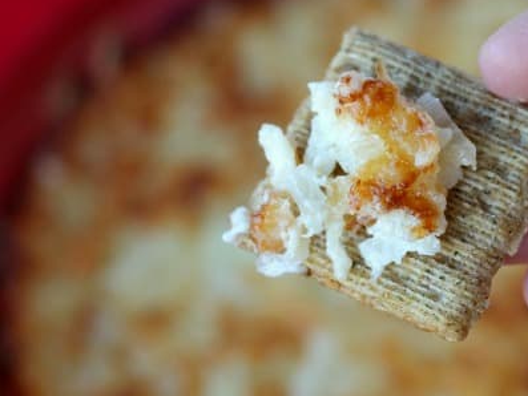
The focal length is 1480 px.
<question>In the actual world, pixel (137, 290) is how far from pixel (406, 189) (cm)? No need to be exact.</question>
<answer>That's roughly 10cm.</answer>
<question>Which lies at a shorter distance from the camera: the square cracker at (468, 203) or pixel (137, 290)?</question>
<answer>The closer one is the square cracker at (468, 203).</answer>
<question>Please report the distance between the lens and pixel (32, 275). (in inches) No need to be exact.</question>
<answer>Depth: 13in.</answer>
